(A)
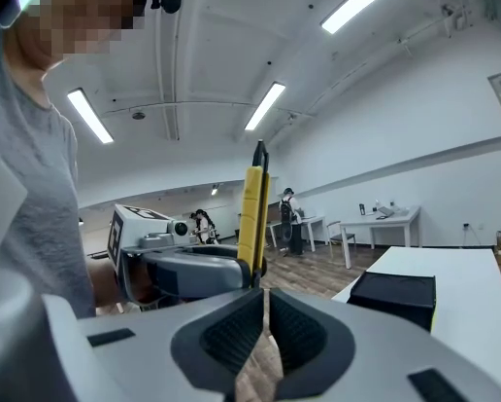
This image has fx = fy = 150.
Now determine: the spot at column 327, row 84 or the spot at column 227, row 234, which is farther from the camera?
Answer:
spot at column 227, row 234
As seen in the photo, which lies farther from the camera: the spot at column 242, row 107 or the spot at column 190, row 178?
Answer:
spot at column 190, row 178
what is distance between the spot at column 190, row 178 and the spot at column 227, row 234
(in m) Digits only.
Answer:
2.87
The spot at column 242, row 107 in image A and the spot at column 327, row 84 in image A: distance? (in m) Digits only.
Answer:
1.71
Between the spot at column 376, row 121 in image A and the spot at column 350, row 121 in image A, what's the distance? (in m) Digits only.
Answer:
0.48
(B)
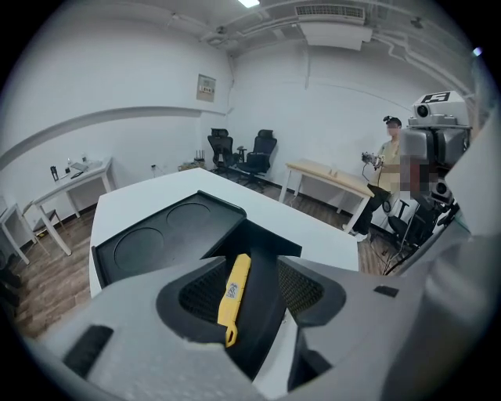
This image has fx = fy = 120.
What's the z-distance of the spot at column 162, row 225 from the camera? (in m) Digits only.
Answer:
0.17
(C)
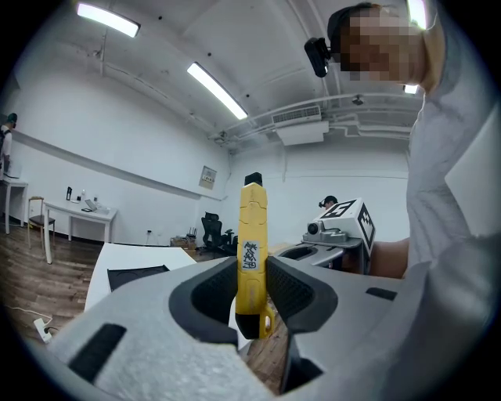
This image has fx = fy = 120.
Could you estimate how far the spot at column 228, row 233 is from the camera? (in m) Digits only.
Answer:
2.64
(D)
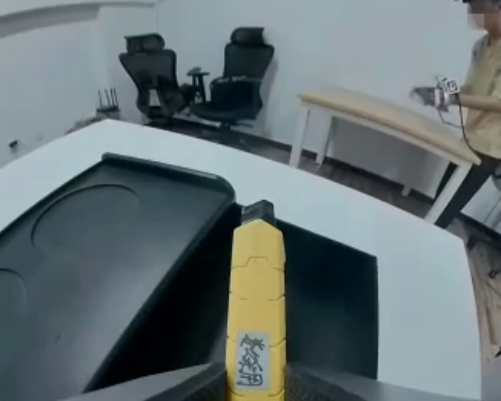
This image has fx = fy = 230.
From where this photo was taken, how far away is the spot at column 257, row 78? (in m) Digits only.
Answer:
1.89
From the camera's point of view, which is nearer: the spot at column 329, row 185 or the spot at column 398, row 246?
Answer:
spot at column 398, row 246
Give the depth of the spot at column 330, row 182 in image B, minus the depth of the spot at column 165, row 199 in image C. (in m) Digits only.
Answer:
-1.20
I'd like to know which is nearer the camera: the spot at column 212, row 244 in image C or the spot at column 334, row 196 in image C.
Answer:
spot at column 334, row 196 in image C
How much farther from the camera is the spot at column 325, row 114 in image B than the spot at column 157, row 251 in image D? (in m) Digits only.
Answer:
1.41
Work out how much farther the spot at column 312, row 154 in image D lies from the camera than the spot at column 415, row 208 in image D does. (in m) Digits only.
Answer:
0.47
